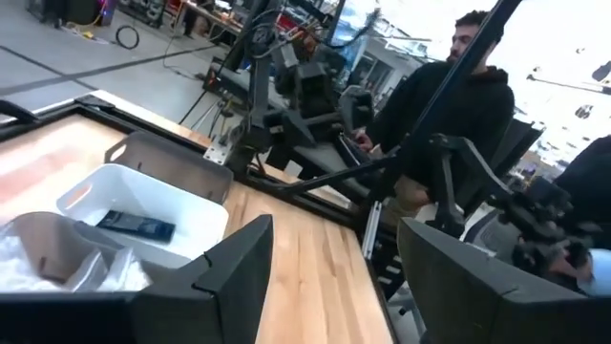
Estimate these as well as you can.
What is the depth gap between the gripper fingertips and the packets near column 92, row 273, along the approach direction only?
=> 6.6 in
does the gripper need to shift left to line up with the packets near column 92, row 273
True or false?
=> true
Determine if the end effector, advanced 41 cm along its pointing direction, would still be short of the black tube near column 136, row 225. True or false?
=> false
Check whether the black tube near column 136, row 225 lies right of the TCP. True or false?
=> false
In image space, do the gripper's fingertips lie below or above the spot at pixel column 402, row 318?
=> above
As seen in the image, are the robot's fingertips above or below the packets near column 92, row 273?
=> above
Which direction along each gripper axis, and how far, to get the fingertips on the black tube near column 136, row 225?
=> left by 10.5 in, down by 6.7 in, forward by 12.1 in
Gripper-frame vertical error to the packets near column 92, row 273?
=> down by 5.9 in
